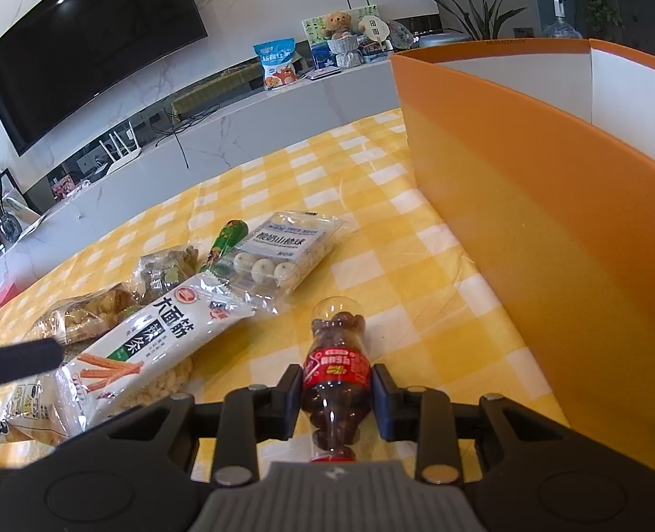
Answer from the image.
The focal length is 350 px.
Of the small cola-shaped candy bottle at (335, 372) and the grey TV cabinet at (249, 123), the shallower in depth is the small cola-shaped candy bottle.
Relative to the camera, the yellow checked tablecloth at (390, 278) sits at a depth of 21.2 cm.
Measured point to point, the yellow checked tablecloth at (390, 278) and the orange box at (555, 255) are 11.5 cm apart.
